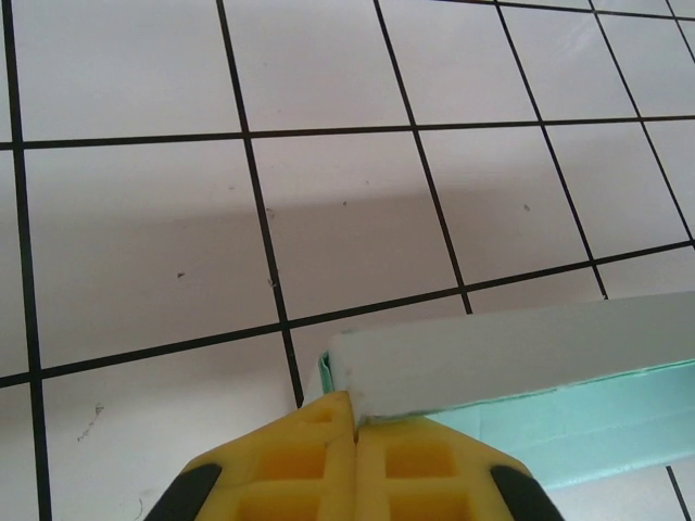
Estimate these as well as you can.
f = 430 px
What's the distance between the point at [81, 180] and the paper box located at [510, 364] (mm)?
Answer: 191
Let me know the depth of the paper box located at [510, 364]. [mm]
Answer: 97
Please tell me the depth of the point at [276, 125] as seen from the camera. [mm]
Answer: 228
